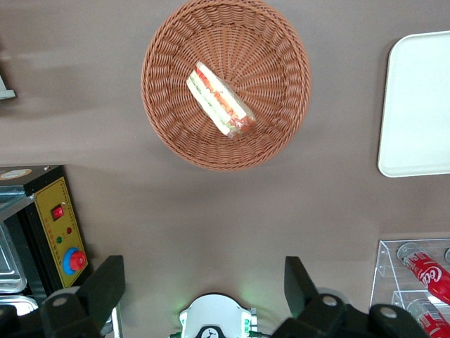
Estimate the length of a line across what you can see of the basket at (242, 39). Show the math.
Physical size ≈ 29.0 cm
Edges: (141, 85), (310, 85)
Apparent size = 310 - 141 = 169 px
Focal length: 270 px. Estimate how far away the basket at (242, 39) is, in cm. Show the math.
Distance from the camera = focal length · physical size / apparent size = 270 · 29.0 / 169 = 46.3 cm
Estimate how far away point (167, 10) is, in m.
0.48
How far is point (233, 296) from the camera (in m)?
0.70
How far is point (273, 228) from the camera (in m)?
0.62
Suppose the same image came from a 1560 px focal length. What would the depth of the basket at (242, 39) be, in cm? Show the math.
Distance from the camera = focal length · physical size / apparent size = 1560 · 29.0 / 169 = 267.7 cm
